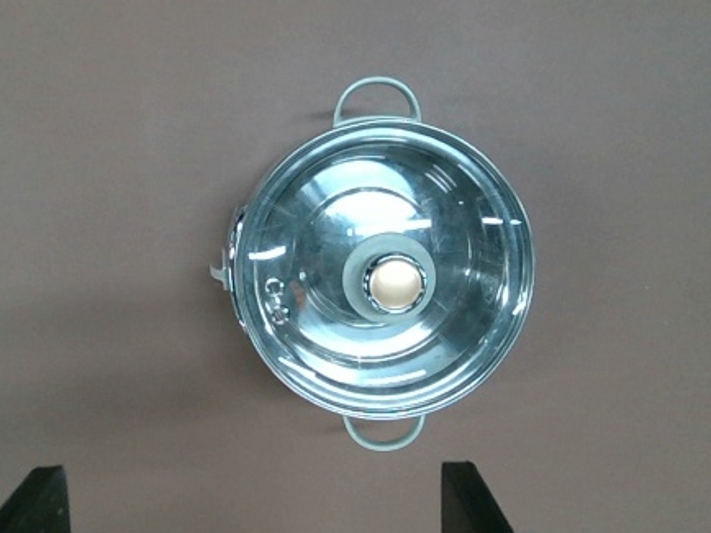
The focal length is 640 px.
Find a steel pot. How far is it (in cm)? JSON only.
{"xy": [375, 269], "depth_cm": 46.1}
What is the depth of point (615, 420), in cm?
65.5
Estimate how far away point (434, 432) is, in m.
0.653
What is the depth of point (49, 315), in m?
0.636
